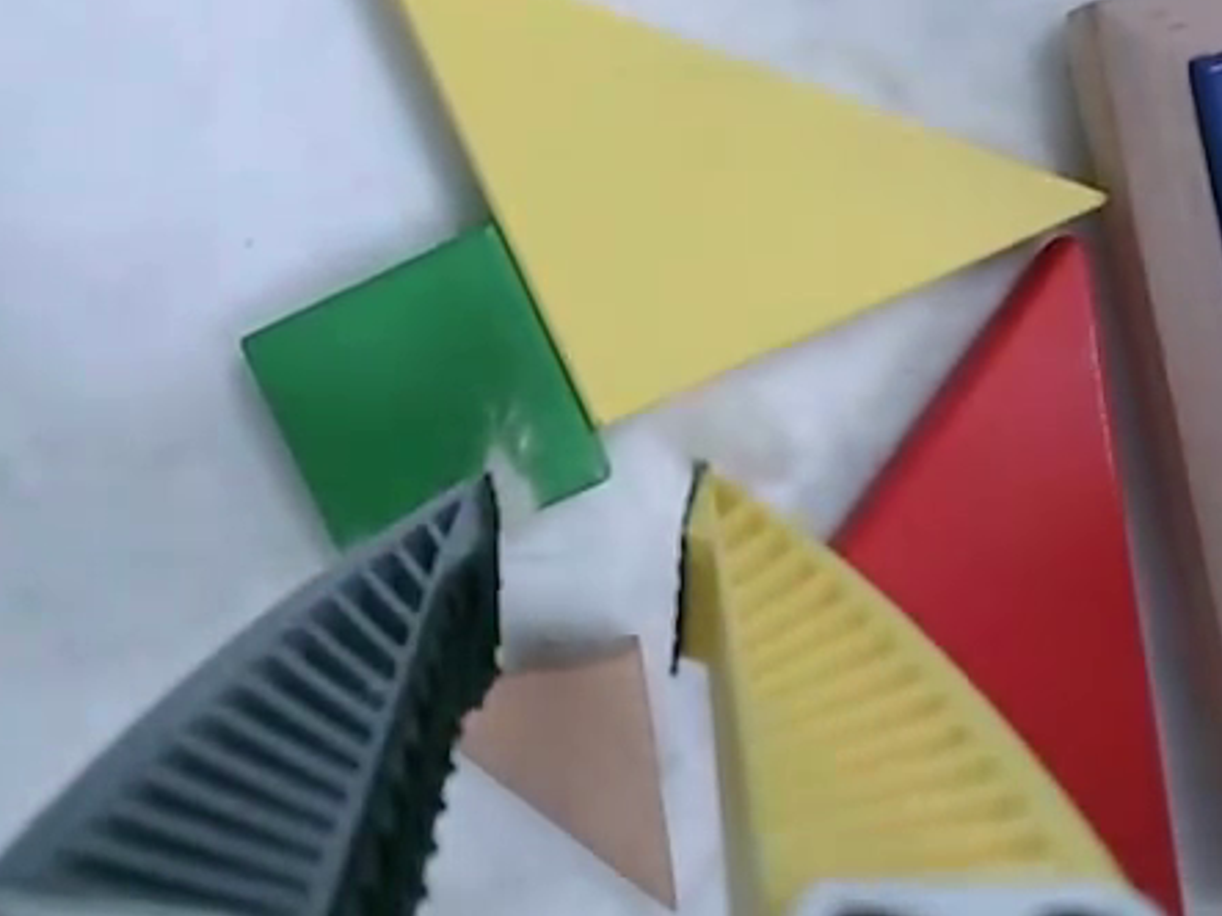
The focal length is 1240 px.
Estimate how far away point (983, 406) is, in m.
0.15
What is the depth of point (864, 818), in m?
0.09
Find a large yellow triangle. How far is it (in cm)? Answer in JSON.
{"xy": [655, 191], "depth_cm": 15.6}
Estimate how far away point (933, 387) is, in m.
0.16
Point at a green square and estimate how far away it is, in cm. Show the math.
Pixel: (412, 382)
Opposite edges: (299, 469), (552, 346)
Span in pixels = √((552 - 299)² + (469 - 346)²) = 281 px
Real span ≈ 3.6 cm
Distance from the camera = focal length · real span / span in pixels = 1240 · 3.6 / 281 = 15.9 cm
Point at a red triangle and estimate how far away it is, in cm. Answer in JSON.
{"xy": [1027, 525], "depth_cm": 15.5}
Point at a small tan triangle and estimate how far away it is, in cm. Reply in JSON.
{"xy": [586, 746], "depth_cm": 16.5}
